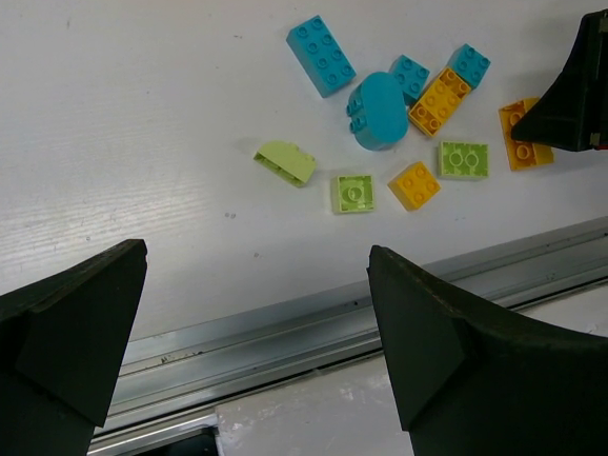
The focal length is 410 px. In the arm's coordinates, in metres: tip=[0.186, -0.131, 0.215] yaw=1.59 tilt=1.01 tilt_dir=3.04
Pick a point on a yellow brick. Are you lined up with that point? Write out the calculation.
Yellow brick: at (414, 186)
Going straight down, the gripper lands at: (218, 254)
Offset right in the image: about 0.170 m
Offset up in the image: about 0.061 m
Image right, in the arm's axes = (cos(yaw), sin(yaw)) = (cos(1.59), sin(1.59)) = (-0.019, 1.000)
Image up, in the arm's axes = (-sin(yaw), cos(yaw)) = (-1.000, -0.019)
Move = offset right * image right + offset up * image up = 0.170 * (-0.019, 1.000) + 0.061 * (-1.000, -0.019) = (-0.064, 0.169) m
New position = tip + move = (0.186, -0.131) + (-0.064, 0.169) = (0.122, 0.038) m
Distance to move = sqrt((-0.064)^2 + 0.169^2) = 0.181 m
Lined up (within 0.02 m)? 0.181 >= 0.02, so no
